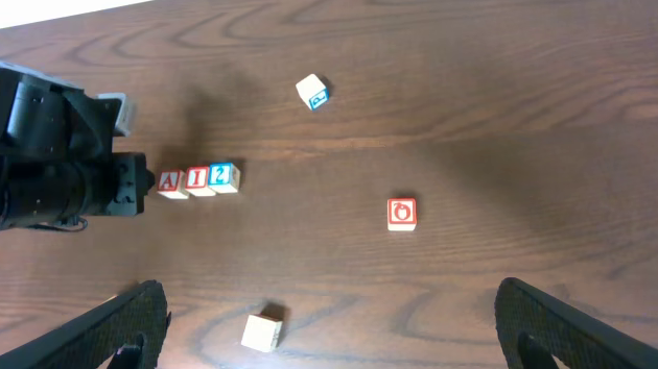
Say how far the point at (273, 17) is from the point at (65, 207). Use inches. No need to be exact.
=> 16 inches
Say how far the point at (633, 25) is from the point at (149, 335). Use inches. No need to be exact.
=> 24 inches
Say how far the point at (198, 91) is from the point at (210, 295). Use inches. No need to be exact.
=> 12 inches
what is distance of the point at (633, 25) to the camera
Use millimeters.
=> 441 millimeters
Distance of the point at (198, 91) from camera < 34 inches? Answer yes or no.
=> yes
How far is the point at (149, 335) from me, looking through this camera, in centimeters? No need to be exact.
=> 9 centimeters
